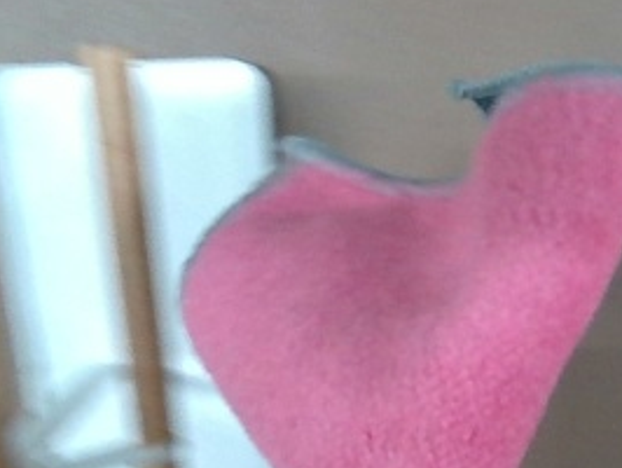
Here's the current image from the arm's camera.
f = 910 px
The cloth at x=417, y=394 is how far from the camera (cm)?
That's 14.5 cm.
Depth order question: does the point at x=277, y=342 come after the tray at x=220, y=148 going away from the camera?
no
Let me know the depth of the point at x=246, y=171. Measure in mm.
Close to 365 mm.
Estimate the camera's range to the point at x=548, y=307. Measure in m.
Its depth is about 0.146 m.
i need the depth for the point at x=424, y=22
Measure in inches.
Somewhere near 14.2 in.
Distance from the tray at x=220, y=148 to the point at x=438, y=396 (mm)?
I'd say 234 mm.
